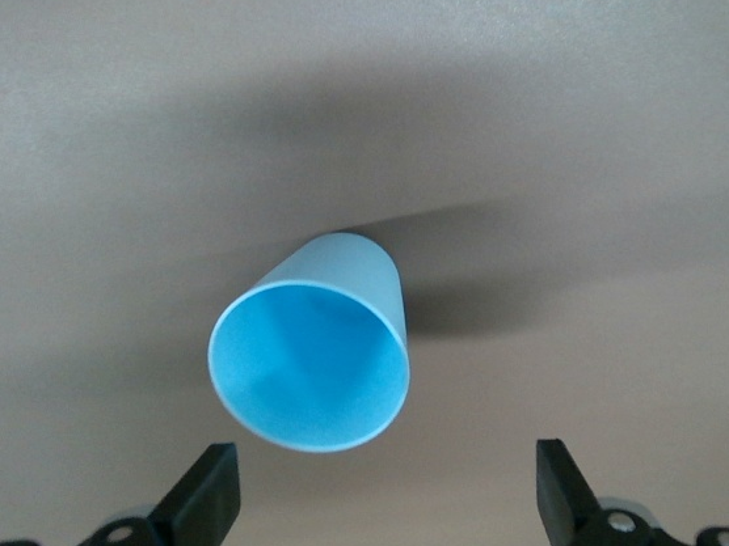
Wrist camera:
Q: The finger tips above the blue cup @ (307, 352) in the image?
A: No.
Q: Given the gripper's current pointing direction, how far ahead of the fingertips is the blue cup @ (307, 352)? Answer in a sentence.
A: Along the gripper's pointing direction, the blue cup @ (307, 352) lies ahead of the fingertips by 85 mm.
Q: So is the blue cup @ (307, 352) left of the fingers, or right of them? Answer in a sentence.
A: Relative to the end effector, the blue cup @ (307, 352) falls on the left.
